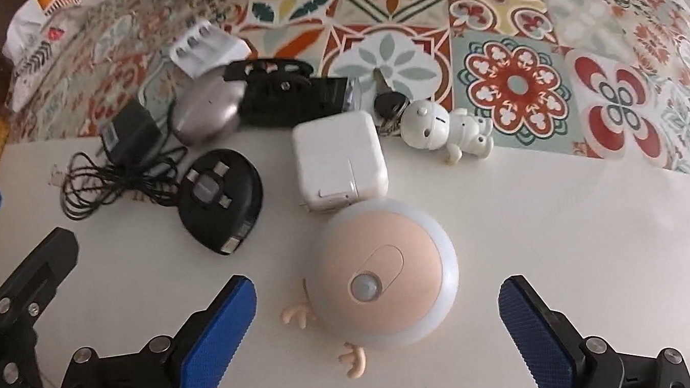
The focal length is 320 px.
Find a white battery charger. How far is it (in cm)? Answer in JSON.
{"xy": [339, 154], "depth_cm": 15.3}
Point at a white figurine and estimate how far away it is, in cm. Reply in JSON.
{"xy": [427, 126], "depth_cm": 15.6}
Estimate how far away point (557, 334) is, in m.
0.071
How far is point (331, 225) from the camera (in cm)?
14.6
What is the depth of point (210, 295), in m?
0.163
